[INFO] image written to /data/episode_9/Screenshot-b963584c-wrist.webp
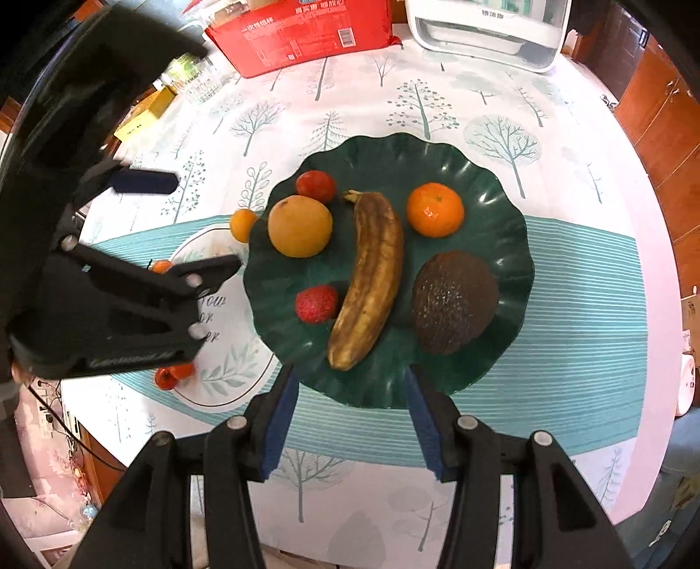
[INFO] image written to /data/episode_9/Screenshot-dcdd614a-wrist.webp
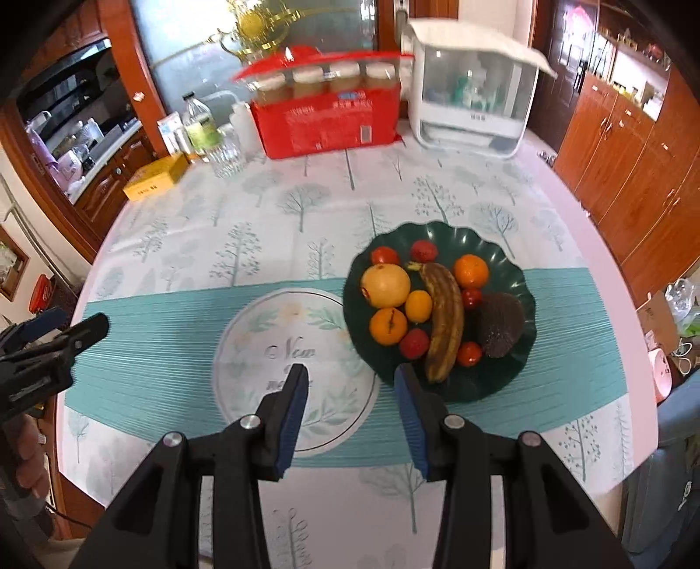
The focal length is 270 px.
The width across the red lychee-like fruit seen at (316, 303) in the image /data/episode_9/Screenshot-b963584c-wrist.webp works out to 3.5 centimetres.
